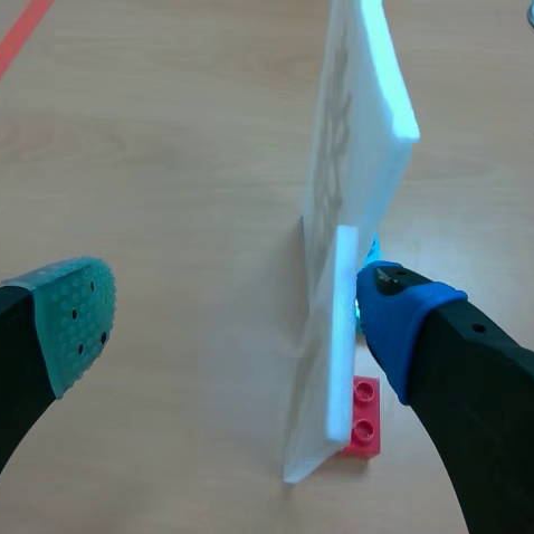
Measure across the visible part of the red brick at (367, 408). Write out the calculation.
Actual size ≈ 3.5 cm
Edge pixels: (359, 457), (373, 377)
Size in the image = √((373 − 359)² + (457 − 377)²) = 81 px
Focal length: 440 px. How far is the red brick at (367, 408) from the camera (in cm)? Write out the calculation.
Distance from the camera = focal length × actual size / size in the image = 440 × 3.5 / 81 = 19.0 cm
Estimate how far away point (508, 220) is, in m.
0.270
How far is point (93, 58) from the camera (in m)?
0.357
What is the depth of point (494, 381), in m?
0.080
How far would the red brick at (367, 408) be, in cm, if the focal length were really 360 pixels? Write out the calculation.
Distance from the camera = focal length × actual size / size in the image = 360 × 3.5 / 81 = 15.6 cm
